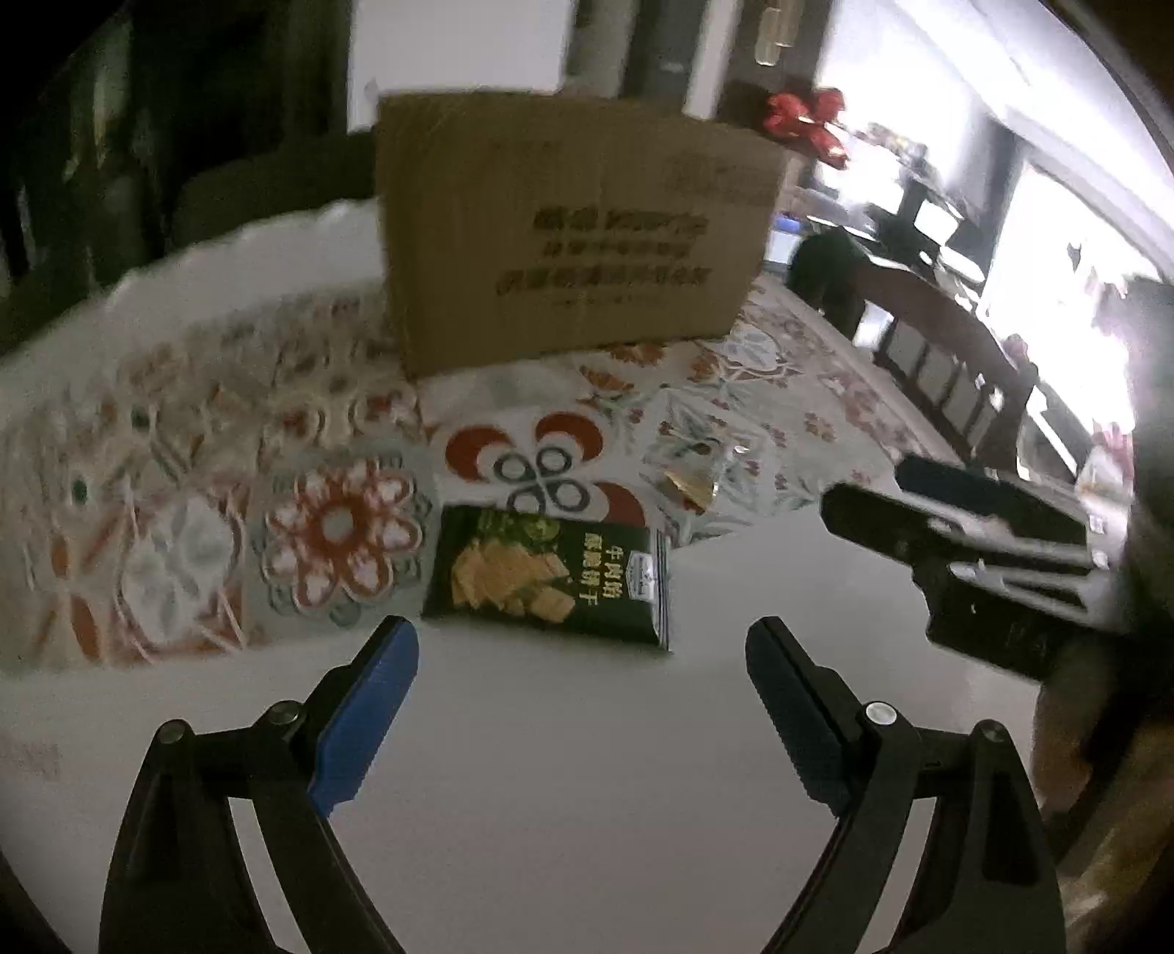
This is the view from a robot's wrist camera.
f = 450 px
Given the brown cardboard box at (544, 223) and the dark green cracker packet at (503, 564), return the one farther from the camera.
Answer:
The brown cardboard box, I'd say.
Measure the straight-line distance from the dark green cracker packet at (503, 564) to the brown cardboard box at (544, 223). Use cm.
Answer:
They're about 15.7 cm apart.
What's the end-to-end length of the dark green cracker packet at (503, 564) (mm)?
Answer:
I make the dark green cracker packet at (503, 564) about 88 mm.
